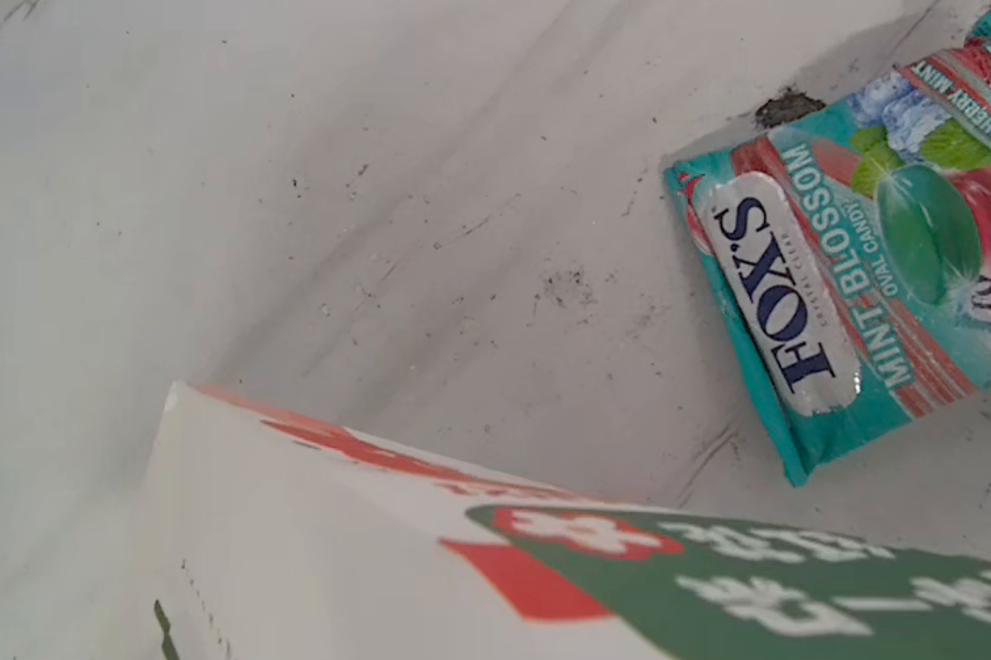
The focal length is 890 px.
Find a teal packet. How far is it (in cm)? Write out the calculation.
Position in the image: (924, 238)
Endpoints: (865, 88), (984, 388)
Apparent span = √((984 − 865)² + (388 − 88)²) = 323 px
Actual span ≈ 11.6 cm
Distance from the camera = focal length × actual span ÷ apparent span = 890 × 11.6 ÷ 323 = 32.0 cm
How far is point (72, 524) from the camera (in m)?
0.437
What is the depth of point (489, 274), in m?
0.409
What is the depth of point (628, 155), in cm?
40.2
